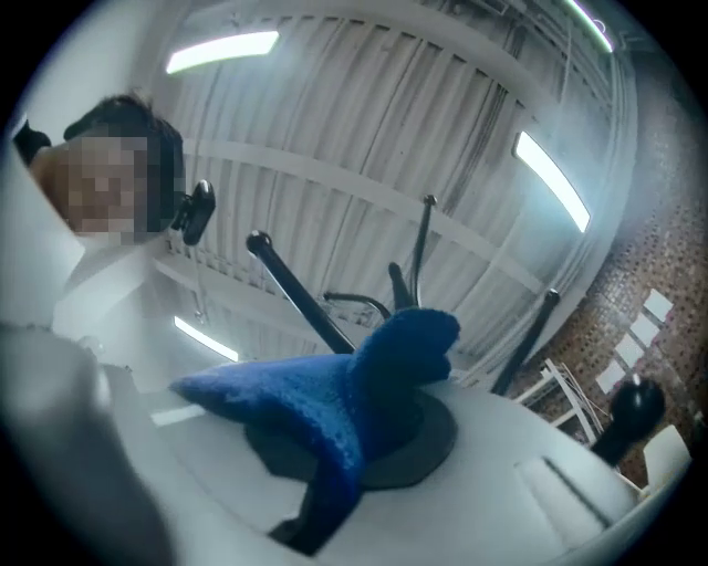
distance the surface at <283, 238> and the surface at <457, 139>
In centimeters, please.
195.9 centimeters
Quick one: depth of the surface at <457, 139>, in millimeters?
1091 millimeters
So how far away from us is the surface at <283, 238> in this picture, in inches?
66.7 inches
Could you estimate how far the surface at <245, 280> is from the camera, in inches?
79.2 inches
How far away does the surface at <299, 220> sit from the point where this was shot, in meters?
1.589 meters
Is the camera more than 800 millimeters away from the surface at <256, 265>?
Yes
